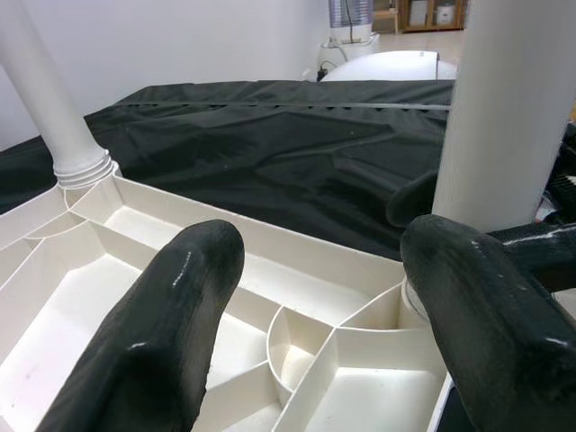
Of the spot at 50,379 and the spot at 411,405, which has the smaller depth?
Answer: The spot at 411,405, I think.
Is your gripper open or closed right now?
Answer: Your gripper is open, with a wide gap between its two black fingers.
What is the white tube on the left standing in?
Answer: It is standing in a round socket at the corner of the white, compartmented plastic piece.
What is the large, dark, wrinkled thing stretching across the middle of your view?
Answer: A black plastic-like sheet or cover
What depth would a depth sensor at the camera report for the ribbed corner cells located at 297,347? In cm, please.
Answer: Close to 19.5 centimetres.
